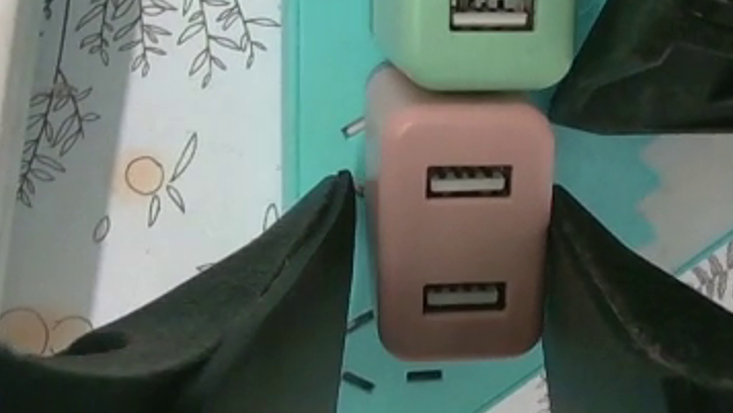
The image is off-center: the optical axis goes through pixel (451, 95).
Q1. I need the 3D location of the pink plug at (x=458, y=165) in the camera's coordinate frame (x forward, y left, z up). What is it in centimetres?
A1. 12.3, -0.1, -1.1

